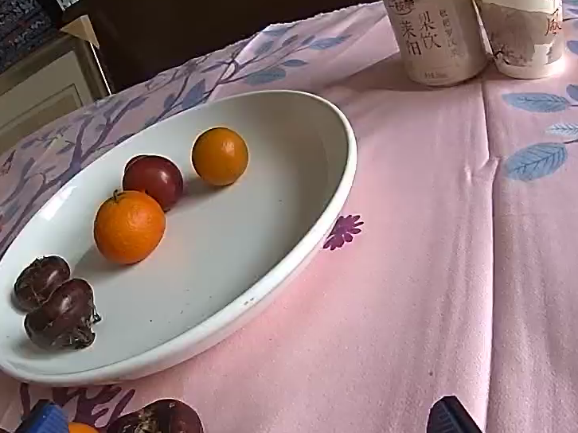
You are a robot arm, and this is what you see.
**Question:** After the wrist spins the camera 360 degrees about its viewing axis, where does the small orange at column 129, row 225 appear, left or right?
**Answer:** left

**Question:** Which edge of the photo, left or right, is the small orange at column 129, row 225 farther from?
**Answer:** right

